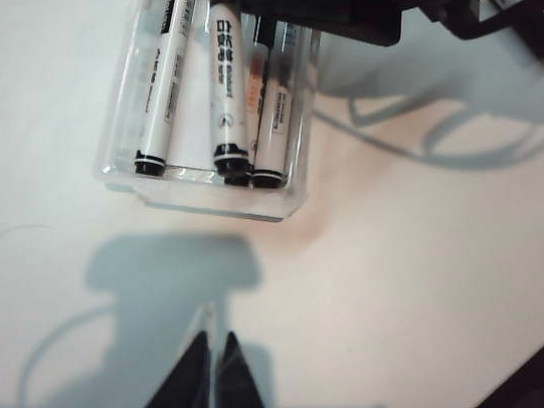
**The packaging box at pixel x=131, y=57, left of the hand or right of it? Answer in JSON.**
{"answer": "left"}

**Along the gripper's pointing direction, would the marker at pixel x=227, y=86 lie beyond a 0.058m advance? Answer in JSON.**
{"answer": true}

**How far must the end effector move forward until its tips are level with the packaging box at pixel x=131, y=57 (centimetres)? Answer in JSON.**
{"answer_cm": 19.6}

